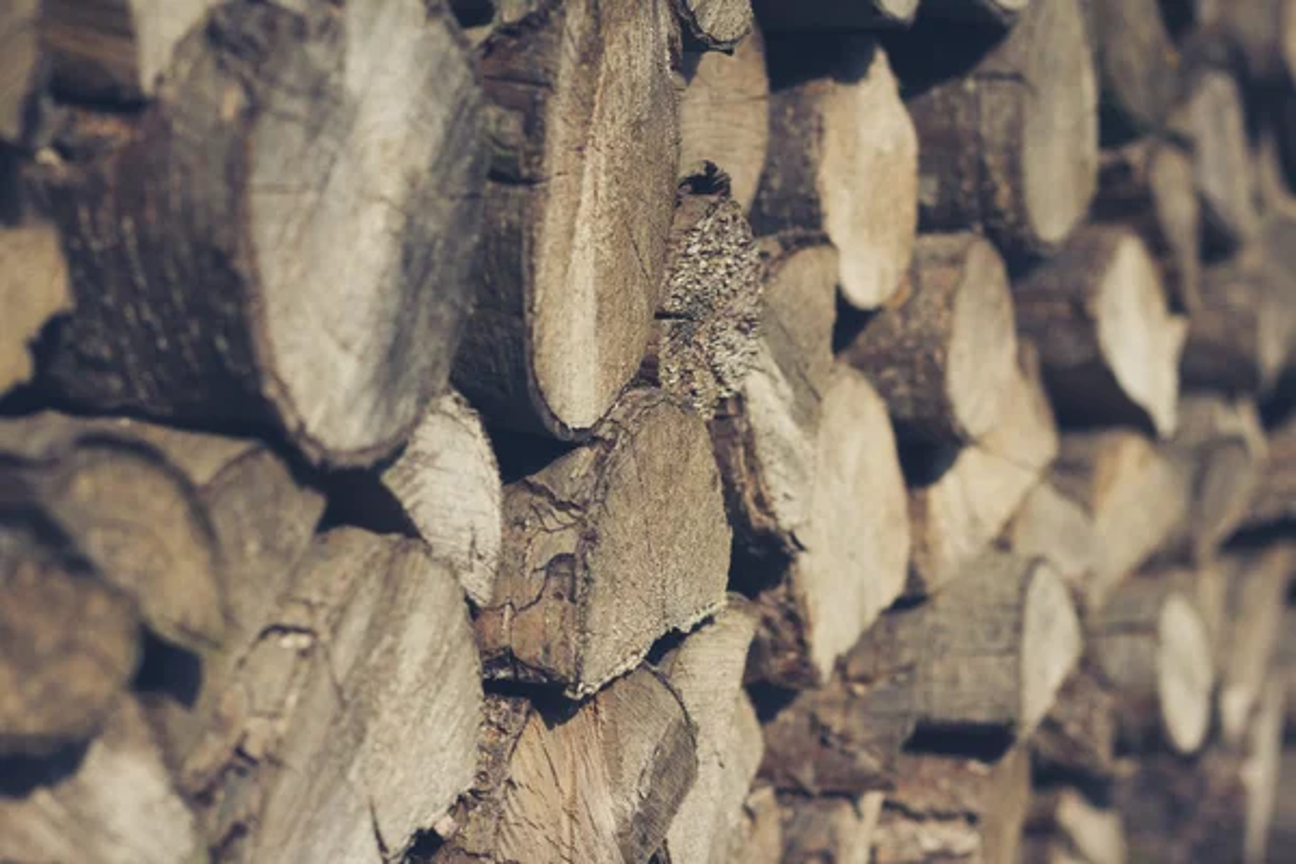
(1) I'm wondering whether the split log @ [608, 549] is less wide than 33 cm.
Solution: yep
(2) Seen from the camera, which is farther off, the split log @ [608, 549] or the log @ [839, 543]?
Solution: log
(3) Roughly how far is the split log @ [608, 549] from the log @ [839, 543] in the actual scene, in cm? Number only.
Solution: 27.9
